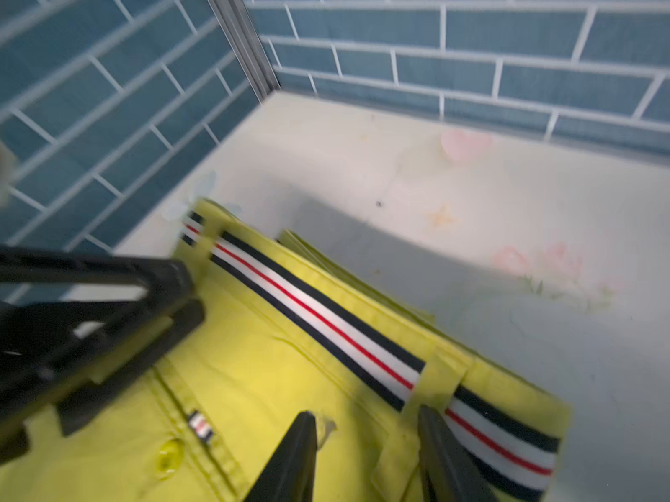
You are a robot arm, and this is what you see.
**Question:** Find the distance between the spot at column 169, row 241 and the camera.
**Answer:** 34.7 cm

**Question:** Is it the spot at column 498, row 400 or the spot at column 197, row 21 that's closer to the camera?
**Answer:** The spot at column 498, row 400

**Question:** What's the depth to the spot at column 262, row 431?
**Answer:** 13.6 cm

**Question:** Compute the depth of the spot at column 520, row 353 in camera coordinates.
**Answer:** 18.1 cm

**Question:** The spot at column 395, row 409 or the spot at column 381, row 88: which one is nearer the camera?
**Answer:** The spot at column 395, row 409

